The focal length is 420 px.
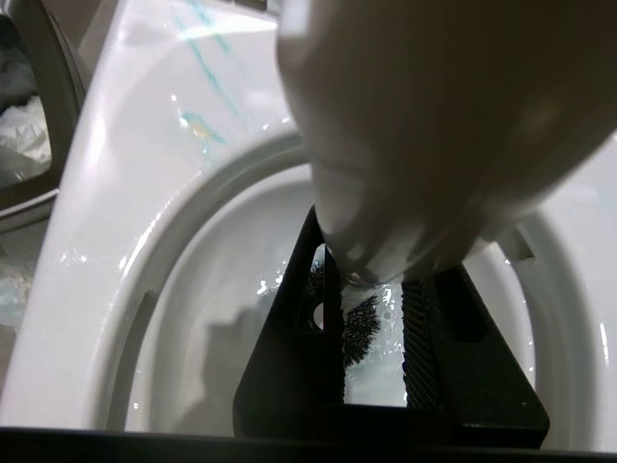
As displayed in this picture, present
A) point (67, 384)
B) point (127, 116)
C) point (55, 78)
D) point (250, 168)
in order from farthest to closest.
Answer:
point (55, 78)
point (250, 168)
point (127, 116)
point (67, 384)

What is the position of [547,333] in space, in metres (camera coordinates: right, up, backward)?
(0.173, -0.074, -0.289)

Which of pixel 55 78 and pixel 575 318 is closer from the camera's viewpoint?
pixel 575 318

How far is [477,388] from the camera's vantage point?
0.071 metres

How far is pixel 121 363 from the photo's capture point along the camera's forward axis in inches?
9.35

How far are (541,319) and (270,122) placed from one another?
0.238 metres

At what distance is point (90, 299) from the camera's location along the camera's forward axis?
0.720 ft

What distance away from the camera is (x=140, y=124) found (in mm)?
240

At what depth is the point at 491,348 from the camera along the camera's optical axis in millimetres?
78

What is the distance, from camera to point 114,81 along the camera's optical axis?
24.2cm

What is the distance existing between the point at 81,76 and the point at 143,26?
7.99 inches

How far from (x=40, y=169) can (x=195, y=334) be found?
9.73 inches

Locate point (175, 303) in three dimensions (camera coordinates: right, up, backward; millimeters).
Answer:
(-93, -51, -297)

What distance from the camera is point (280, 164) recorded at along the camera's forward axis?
0.955 feet

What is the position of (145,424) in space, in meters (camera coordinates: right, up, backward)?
(-0.103, -0.123, -0.268)

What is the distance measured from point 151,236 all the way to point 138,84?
0.089 metres

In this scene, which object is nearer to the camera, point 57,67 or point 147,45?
point 147,45

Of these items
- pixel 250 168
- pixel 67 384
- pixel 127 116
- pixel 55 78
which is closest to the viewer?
pixel 67 384

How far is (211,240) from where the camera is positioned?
307 mm

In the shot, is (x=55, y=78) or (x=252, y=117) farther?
(x=55, y=78)

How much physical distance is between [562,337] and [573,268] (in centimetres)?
5.2

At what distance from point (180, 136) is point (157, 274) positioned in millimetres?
85

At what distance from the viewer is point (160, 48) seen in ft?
0.815
